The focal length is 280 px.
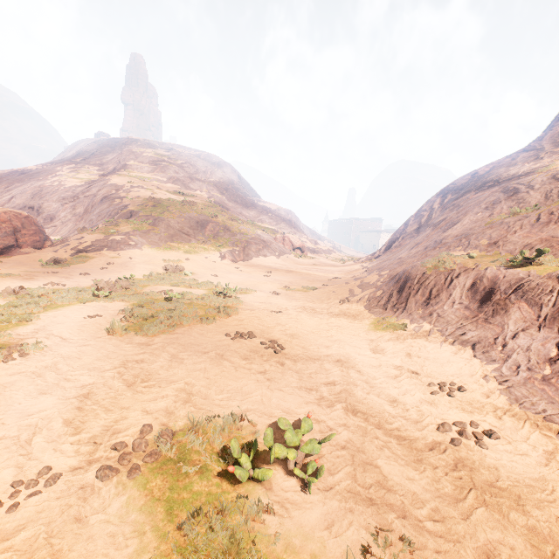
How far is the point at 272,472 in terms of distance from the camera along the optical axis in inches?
120

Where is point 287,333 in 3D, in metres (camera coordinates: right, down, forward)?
(0.25, 1.59, 8.27)

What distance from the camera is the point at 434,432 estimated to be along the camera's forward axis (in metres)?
4.19

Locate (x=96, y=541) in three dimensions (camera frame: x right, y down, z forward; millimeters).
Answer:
(-1580, 2267, 2414)

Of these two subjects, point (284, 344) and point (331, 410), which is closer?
point (331, 410)

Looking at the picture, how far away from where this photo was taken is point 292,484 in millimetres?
3133

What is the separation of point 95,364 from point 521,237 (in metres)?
13.3

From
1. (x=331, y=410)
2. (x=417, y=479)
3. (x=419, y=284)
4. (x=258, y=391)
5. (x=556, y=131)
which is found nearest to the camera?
(x=417, y=479)

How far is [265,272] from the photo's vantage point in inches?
859

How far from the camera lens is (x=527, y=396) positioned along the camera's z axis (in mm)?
4766

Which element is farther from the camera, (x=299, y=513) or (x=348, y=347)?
(x=348, y=347)

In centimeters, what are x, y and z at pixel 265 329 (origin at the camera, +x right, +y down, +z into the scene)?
(-43, 151, 838)

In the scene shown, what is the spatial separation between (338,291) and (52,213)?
41161 millimetres

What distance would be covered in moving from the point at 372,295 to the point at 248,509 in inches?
388

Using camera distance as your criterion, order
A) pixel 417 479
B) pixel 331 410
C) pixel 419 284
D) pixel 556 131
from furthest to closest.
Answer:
pixel 556 131, pixel 419 284, pixel 331 410, pixel 417 479

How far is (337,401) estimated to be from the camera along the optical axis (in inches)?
191

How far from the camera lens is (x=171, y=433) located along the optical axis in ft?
11.9

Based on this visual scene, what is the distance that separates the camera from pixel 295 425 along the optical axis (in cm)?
413

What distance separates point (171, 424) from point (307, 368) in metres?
3.00

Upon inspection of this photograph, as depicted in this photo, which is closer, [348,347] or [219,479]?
[219,479]

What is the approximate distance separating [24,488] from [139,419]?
1320mm

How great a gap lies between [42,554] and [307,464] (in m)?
2.47

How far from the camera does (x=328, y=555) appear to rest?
245 centimetres
